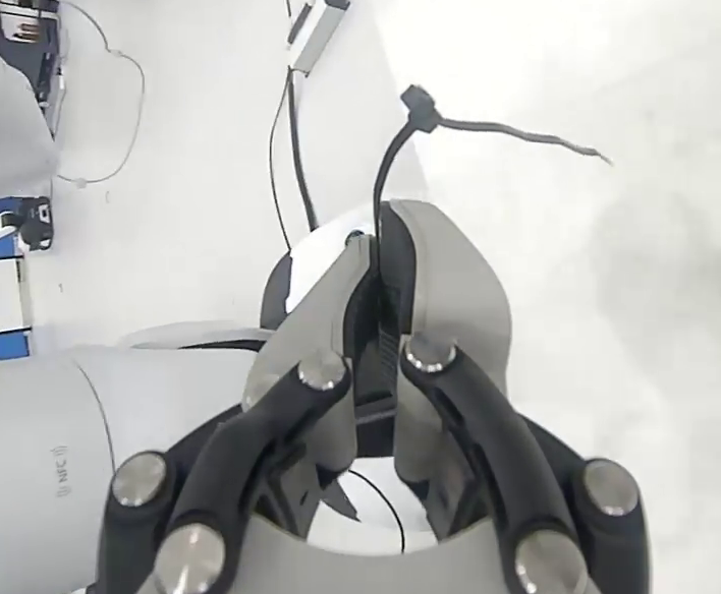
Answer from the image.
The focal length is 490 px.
estimated depth of the spot at (595, 371) - 24.8cm
the spot at (564, 304) distance to camera - 25.4cm
camera range to the spot at (54, 499) - 40.1cm
the spot at (165, 284) or the spot at (665, 124) farther away - The spot at (165, 284)
